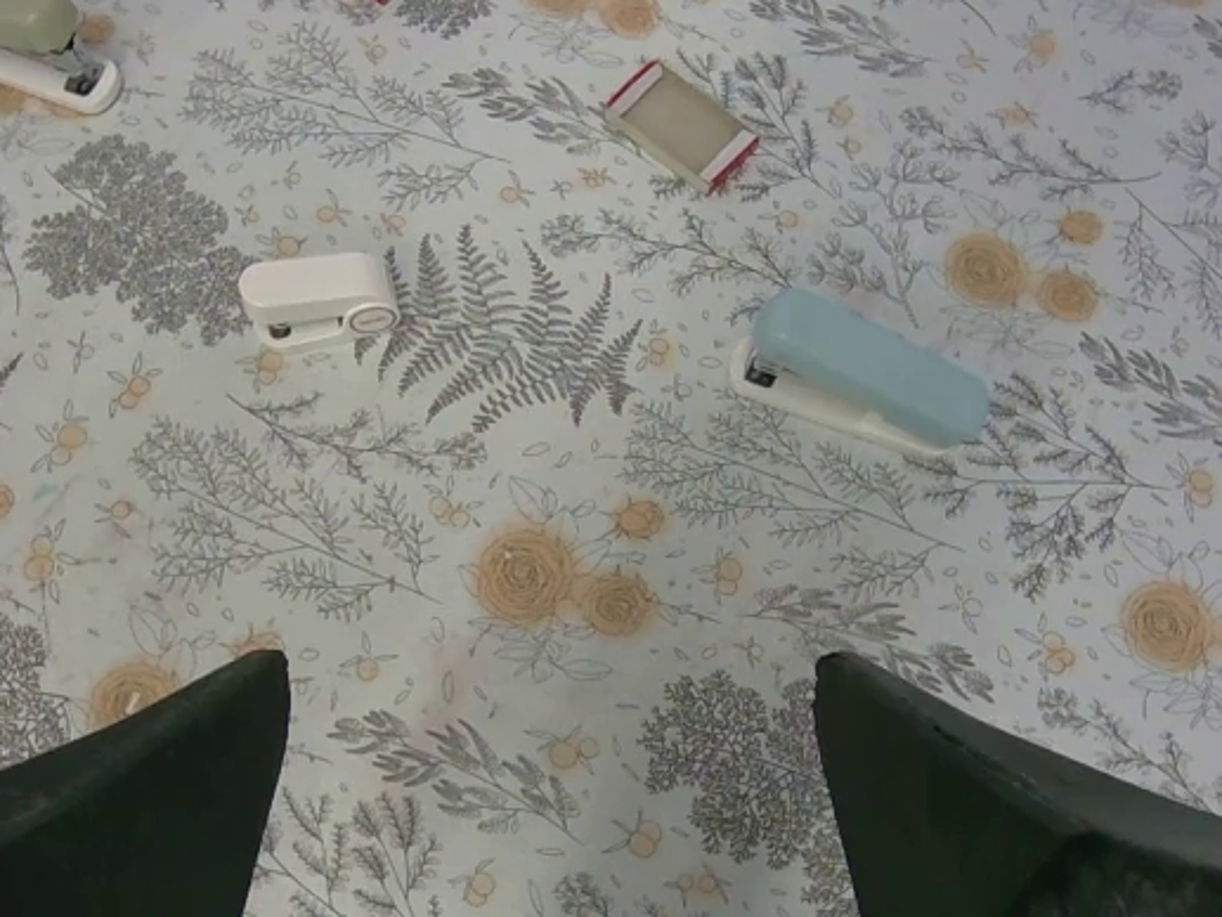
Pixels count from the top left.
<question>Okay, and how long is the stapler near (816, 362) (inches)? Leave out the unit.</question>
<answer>4.2</answer>
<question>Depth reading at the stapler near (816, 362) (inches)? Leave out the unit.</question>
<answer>14.8</answer>
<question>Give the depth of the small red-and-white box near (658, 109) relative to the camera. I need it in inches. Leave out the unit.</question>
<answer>18.0</answer>
